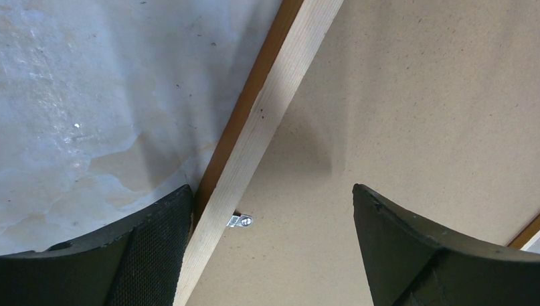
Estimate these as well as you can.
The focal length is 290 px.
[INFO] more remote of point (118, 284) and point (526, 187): Point (526, 187).
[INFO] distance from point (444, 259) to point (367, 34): 10.3 centimetres.
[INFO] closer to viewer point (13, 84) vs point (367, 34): Point (13, 84).
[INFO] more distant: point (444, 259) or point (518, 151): Point (518, 151).
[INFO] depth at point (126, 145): 13.0 centimetres.
